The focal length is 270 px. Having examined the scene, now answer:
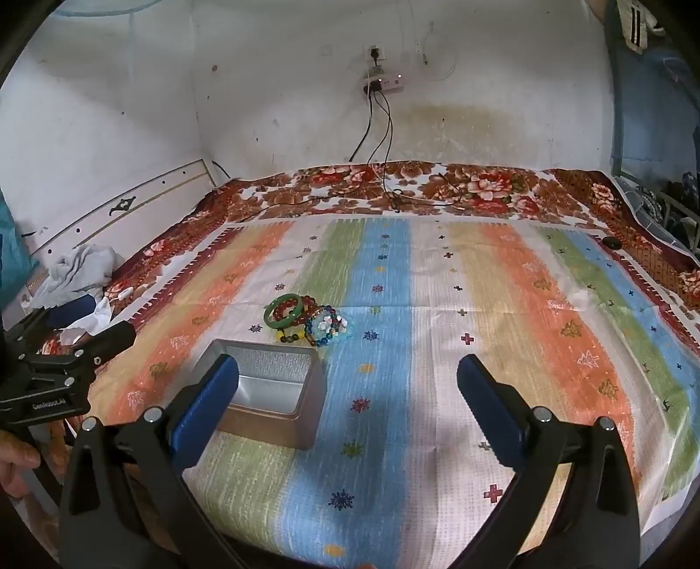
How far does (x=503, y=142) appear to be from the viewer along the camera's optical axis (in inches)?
35.64

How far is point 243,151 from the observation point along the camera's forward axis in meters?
1.196

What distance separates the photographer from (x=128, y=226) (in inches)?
30.85

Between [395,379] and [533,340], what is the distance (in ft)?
0.727

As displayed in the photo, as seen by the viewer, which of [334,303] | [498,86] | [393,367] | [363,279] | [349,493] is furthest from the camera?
[498,86]

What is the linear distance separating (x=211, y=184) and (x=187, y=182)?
6.49 inches

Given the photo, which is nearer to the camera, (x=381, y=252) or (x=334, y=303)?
(x=334, y=303)

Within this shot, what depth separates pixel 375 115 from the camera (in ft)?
3.232

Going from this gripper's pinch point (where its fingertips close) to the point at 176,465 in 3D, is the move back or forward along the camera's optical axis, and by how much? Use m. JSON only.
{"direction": "back", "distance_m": 0.078}

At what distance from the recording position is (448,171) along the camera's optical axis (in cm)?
94.6

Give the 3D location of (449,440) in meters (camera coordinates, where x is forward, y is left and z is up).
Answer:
(0.233, -0.104, -0.164)

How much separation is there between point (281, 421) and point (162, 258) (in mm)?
767

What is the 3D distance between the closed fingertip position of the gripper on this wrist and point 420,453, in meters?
0.180

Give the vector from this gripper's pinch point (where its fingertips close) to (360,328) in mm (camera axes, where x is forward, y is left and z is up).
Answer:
(276, -14, -32)

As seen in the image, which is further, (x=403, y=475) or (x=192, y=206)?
(x=192, y=206)

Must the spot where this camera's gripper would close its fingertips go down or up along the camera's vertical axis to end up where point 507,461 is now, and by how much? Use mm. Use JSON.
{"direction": "down", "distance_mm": 19}

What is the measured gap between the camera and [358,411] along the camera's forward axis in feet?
0.926

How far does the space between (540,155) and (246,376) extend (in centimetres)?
133.0

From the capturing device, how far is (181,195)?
1.056 m

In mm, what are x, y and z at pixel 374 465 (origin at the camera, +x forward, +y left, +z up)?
(220, -24, -180)

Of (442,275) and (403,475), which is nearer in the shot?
(403,475)

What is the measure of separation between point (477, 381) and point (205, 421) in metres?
0.100

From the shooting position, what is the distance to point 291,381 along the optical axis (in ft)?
1.063

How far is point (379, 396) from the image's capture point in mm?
296

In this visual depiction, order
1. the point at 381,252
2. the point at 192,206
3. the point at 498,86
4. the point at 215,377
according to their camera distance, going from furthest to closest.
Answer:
the point at 192,206
the point at 498,86
the point at 381,252
the point at 215,377

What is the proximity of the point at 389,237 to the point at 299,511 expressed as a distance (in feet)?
1.985

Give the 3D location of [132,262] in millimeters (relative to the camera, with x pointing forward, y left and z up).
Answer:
(714, 764, 72)
